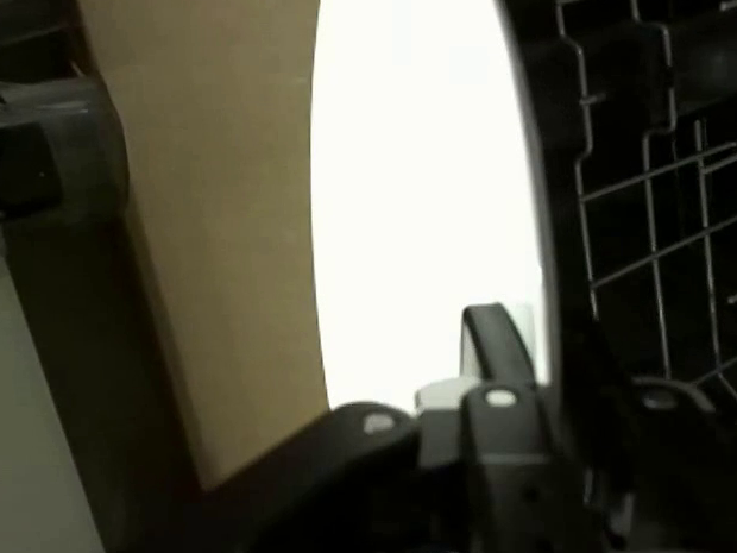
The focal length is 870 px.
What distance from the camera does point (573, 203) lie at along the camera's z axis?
52.5cm

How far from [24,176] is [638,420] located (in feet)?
2.318

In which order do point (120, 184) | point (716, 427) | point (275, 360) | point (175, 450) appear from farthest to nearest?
point (175, 450) > point (120, 184) > point (275, 360) > point (716, 427)

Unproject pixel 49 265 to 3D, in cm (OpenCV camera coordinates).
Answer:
(-32.7, -1.1, 89.7)

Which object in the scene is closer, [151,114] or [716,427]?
[716,427]

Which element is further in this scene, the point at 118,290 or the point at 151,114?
the point at 118,290

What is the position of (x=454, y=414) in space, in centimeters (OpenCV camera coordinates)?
(1.3, 2.1, 13.0)

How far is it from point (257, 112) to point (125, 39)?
23.3cm

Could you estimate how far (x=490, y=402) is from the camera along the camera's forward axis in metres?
0.127

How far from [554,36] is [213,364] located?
410 mm

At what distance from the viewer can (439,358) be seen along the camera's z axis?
225 millimetres

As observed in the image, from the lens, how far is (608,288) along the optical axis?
55.9 cm

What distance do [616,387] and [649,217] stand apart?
17.68 inches

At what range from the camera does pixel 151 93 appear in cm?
65.1

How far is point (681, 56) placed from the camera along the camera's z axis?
0.509 meters

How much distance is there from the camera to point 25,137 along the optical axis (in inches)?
28.74

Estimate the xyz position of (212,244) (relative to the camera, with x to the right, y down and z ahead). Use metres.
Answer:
(-0.115, -0.023, 0.641)

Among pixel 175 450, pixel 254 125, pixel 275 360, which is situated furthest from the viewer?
pixel 175 450

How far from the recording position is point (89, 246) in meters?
0.911

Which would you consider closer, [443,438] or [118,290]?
[443,438]

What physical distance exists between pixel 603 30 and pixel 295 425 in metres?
0.326

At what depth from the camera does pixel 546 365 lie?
140 millimetres

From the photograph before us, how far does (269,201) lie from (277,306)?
79 mm
